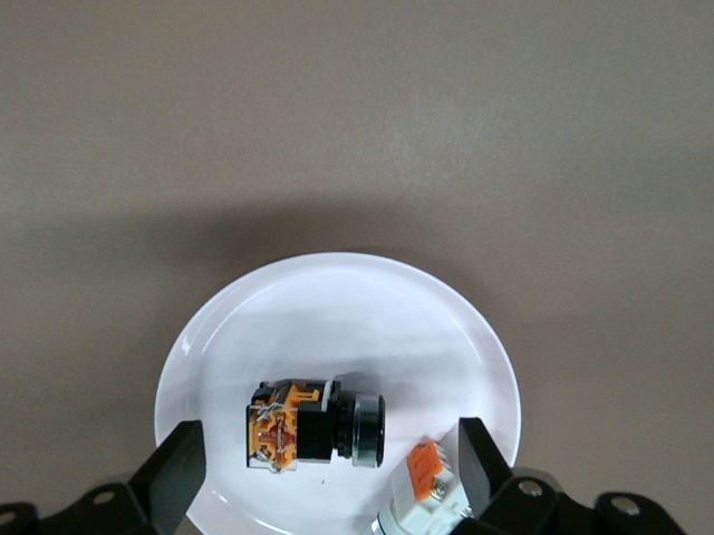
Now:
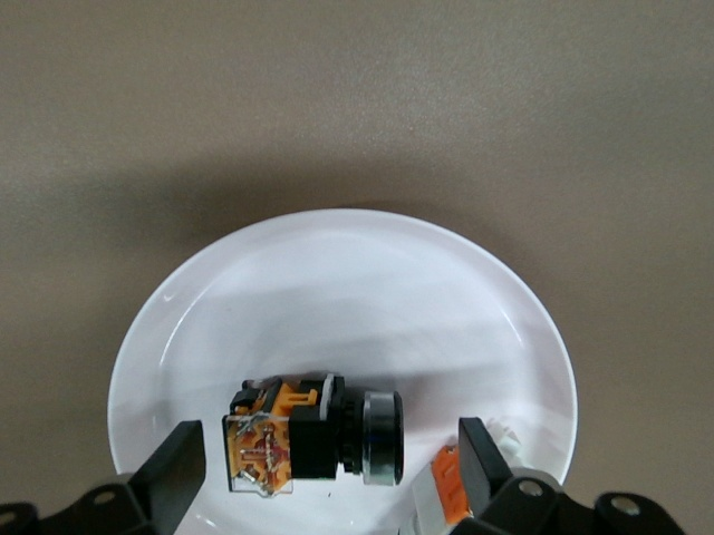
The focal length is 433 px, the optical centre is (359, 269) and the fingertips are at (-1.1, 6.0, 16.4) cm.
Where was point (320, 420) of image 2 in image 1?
[322, 411]
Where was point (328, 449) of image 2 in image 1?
[326, 435]
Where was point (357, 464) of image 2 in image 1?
[348, 449]
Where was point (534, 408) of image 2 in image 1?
[488, 413]
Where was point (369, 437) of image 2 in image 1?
[358, 429]
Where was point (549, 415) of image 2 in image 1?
[499, 419]
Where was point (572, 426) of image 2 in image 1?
[517, 429]
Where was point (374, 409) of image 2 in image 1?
[363, 407]
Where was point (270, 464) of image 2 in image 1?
[280, 446]
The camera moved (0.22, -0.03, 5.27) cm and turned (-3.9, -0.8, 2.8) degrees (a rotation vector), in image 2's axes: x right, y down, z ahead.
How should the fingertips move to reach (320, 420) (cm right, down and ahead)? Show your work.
In image 1: (322, 411)
Lens distortion: small
Without the rotation = (322, 411) rotated by (3.9, 0.8, -2.8) degrees = (335, 380)
Disparity in y = 380 − 420 = -40 px
Pixels from centre = 380 − 269 = 111 px
Depth = (focal length × move down − pixels from centre × move ahead) / disparity = (433 × (-0.03) − 111 × 5.27) / (-40) = (-12.99 − 584.97) / (-40) = -597.96 / (-40) = 14.9 cm
Right of the camera = (x − centre x) × depth / focal length = (320 − 359) × 14.9 / 433 = -1.3 cm
Down from the camera = (y − centre y) × depth / focal length = (420 − 269) × 14.9 / 433 = 5.2 cm
From the fingertips = (right, down, depth) − fingertips = (-1.3, 5.2, 14.9) − (-1.1, 6.0, 16.4) = (-0.2, -0.8, -1.5) cm
If I closed now, would that point be between the fingertips? yes
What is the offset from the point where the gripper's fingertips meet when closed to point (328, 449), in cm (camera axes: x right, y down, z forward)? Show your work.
In image 1: (326, 435)
Lens distortion: small
Without the rotation = (326, 435) rotated by (3.9, 0.8, -2.8) degrees = (340, 403)
Disparity in y = 403 − 449 = -46 px
Pixels from centre = 403 − 269 = 134 px
Depth = (focal length × move down − pixels from centre × move ahead) / disparity = (433 × (-0.03) − 134 × 5.27) / (-46) = (-12.99 − 706.18) / (-46) = -719.17 / (-46) = 15.6 cm
Right of the camera = (x − centre x) × depth / focal length = (328 − 359) × 15.6 / 433 = -1.1 cm
Down from the camera = (y − centre y) × depth / focal length = (449 − 269) × 15.6 / 433 = 6.5 cm
From the fingertips = (right, down, depth) − fingertips = (-1.1, 6.5, 15.6) − (-1.1, 6.0, 16.4) = (0.0, 0.5, -0.8) cm
If I closed now, would that point be between the fingertips? yes
